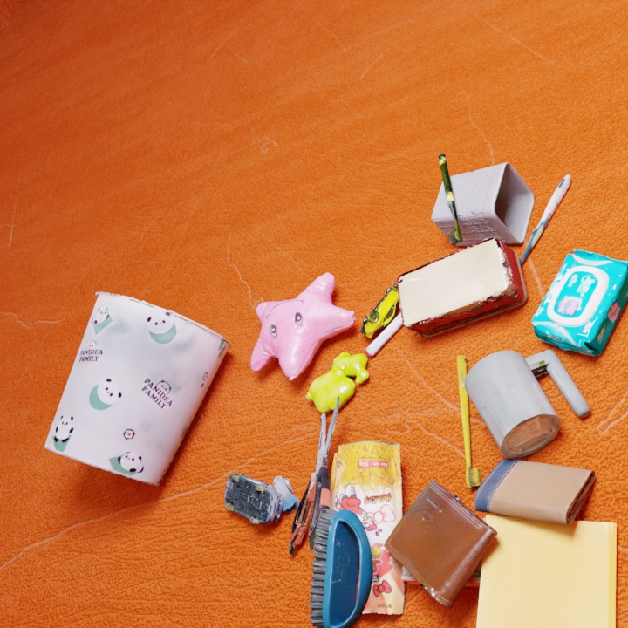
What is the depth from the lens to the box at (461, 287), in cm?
109.1
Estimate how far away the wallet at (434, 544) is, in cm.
91.3
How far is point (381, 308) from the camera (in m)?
1.171
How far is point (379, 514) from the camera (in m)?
0.974
